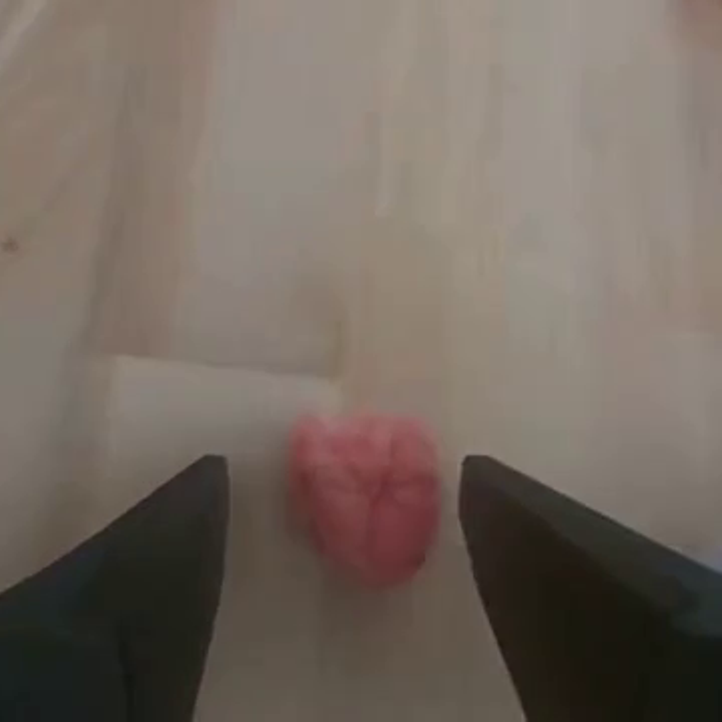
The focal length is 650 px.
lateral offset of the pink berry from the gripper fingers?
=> right: 0.2 centimeters
